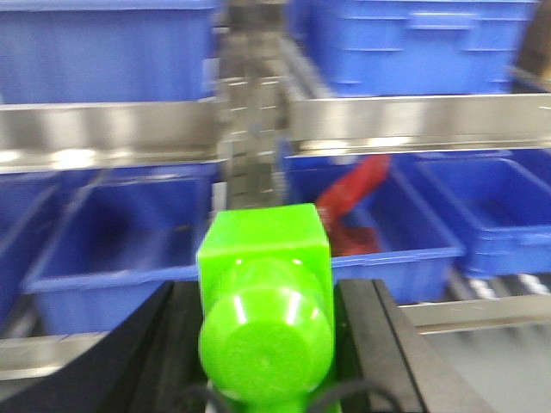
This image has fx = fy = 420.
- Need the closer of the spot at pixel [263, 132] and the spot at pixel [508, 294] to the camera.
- The spot at pixel [263, 132].
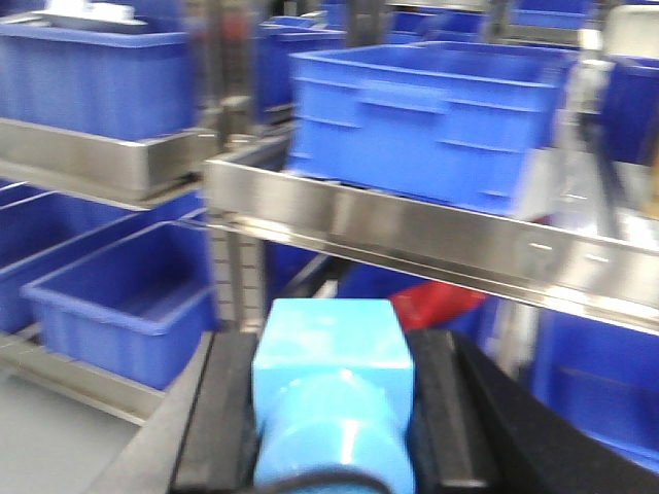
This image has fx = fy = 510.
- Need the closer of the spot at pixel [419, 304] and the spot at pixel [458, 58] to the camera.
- The spot at pixel [458, 58].
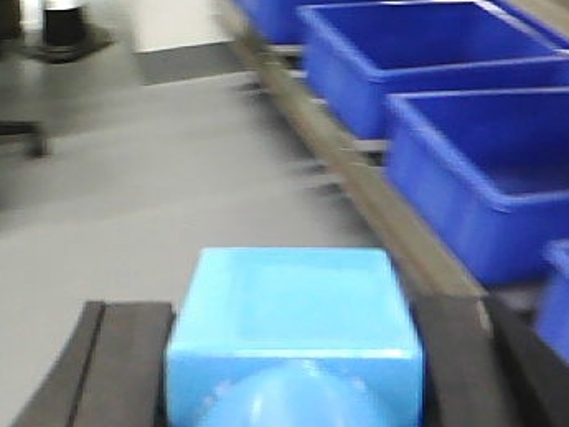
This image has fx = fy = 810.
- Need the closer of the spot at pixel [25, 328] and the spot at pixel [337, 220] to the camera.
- The spot at pixel [25, 328].
